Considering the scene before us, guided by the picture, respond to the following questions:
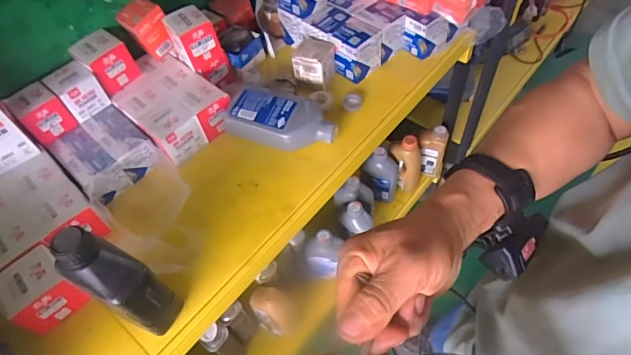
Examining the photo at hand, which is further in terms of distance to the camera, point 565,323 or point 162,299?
point 162,299

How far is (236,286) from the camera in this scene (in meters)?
0.71

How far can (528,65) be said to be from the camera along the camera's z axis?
166.3 centimetres

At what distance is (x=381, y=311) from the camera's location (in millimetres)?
270

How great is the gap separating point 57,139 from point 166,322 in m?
0.42

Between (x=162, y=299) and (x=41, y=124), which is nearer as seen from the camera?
(x=162, y=299)

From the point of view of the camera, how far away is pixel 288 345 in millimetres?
1181

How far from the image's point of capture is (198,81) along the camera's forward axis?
859 millimetres

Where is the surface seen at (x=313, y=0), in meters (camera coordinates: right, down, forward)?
(-0.004, -0.379, 0.908)

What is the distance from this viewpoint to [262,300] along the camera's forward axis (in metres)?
1.01

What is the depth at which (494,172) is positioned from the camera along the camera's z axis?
34.4cm

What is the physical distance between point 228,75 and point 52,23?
33.0cm

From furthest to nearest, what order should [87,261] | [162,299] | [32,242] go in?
[32,242] > [162,299] > [87,261]

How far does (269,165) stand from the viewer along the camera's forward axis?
82.7 cm

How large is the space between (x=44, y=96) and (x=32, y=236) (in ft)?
0.85

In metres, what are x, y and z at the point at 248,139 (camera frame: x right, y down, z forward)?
(-0.136, -0.078, 0.863)

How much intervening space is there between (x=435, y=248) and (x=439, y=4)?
0.74 meters

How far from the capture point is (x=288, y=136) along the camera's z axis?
2.648 ft

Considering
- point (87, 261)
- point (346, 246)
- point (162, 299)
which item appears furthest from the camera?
point (162, 299)

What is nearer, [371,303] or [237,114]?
[371,303]

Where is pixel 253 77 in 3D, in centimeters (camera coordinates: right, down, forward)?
(-13.5, -21.9, 93.2)

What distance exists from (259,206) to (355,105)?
29.7 cm

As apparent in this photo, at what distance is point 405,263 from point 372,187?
101.6 centimetres
